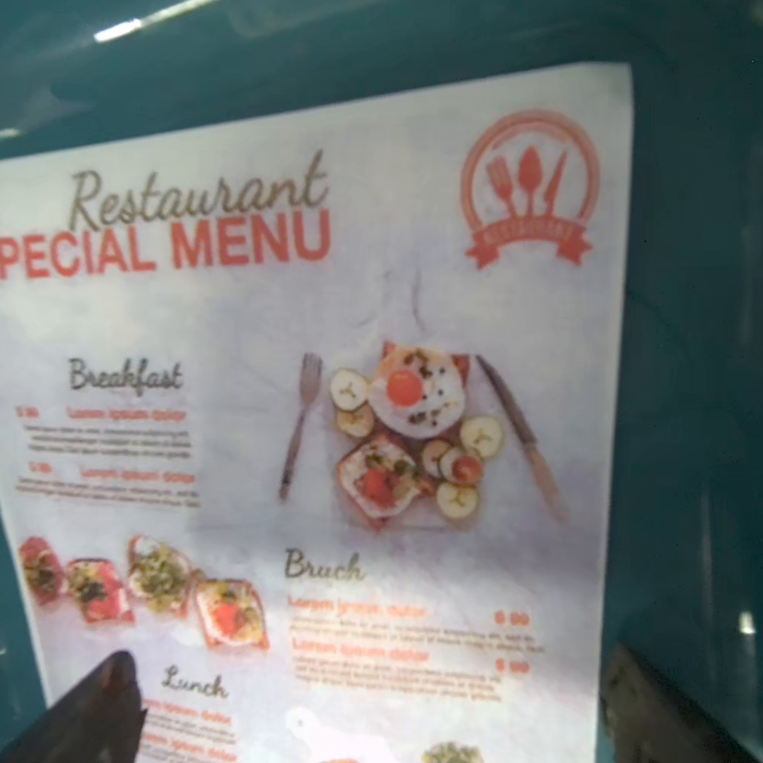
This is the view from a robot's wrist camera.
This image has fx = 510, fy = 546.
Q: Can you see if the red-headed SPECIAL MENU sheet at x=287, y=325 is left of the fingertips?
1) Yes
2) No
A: 1
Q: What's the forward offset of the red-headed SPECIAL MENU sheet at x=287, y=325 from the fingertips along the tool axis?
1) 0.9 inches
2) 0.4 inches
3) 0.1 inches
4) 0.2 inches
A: 1
